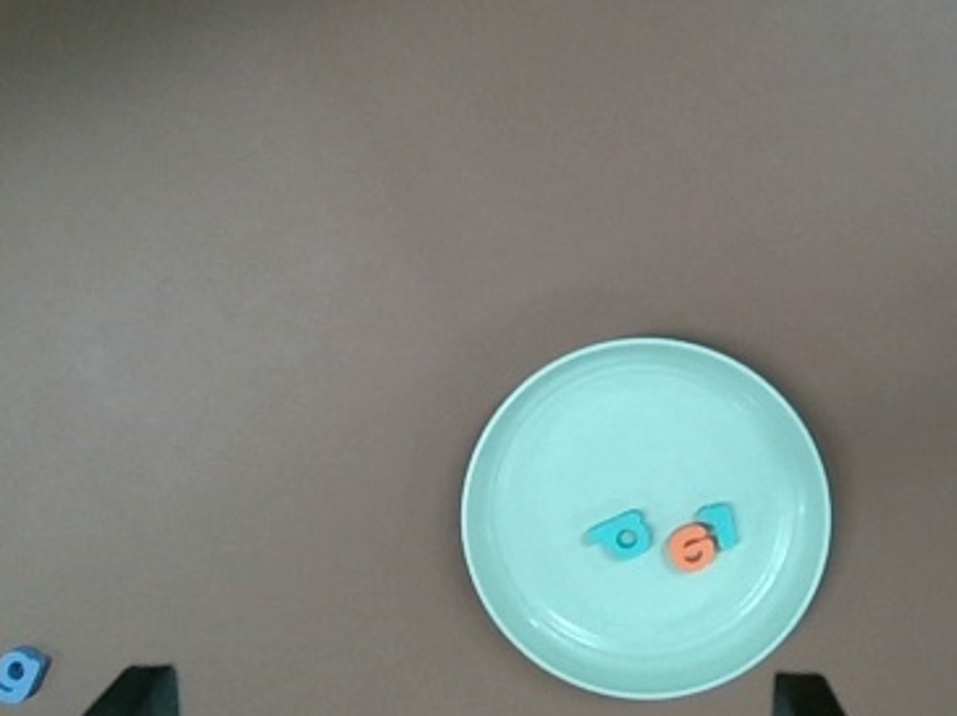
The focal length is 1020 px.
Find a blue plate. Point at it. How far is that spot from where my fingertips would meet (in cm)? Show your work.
Where the fingertips would meet: at (484, 696), depth ≈ 16.4 cm
Blue plate: at (646, 494), depth ≈ 56.8 cm
Ahead = object depth - fingertip depth = 56.8 - 16.4 = 40.4 cm
Right of the fingertips ≈ 6.4 cm
Down from the fingertips ≈ 3.4 cm
Straight-line distance = √(ahead² + right² + down²) = √(40.4² + 6.4² + 3.4²) = 41.0 cm
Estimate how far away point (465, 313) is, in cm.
57.2
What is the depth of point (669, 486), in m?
0.57
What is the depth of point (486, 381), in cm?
57.4
